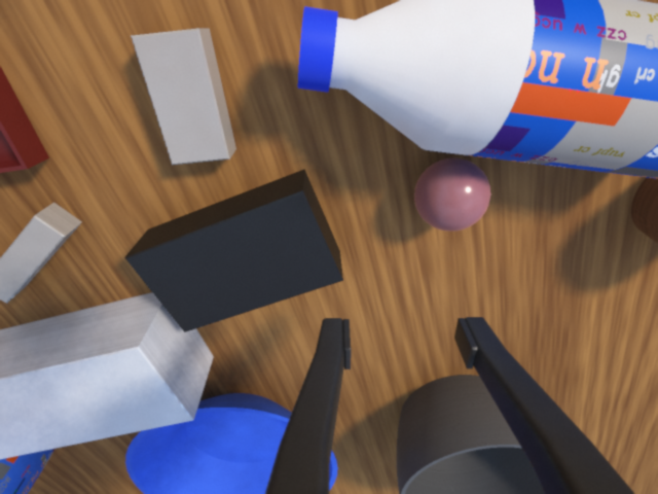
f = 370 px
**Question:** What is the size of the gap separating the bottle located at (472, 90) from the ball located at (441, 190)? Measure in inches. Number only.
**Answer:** 0.4

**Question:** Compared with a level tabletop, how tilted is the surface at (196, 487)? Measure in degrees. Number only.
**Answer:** 47

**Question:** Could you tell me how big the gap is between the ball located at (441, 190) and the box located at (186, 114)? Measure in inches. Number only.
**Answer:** 4.0

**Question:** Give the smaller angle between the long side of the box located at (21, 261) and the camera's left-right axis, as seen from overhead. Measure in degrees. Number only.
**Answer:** 42

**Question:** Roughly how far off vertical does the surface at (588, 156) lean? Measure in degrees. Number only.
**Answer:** 45

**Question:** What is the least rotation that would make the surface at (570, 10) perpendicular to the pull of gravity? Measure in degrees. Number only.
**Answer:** 47

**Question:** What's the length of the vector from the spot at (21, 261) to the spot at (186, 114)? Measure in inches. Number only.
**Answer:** 5.5

